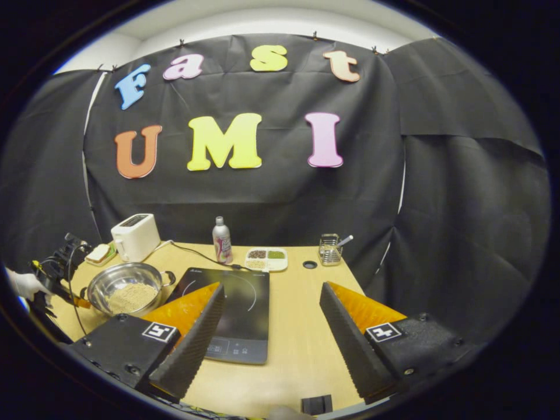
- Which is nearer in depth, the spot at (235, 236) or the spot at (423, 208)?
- The spot at (423, 208)
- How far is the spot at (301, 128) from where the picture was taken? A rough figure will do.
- About 753 mm
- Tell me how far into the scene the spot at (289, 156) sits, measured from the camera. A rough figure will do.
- About 784 mm
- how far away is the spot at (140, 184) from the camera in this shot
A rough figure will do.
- About 763 mm
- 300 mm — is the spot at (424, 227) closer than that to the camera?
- No
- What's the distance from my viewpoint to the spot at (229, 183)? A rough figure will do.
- About 814 mm
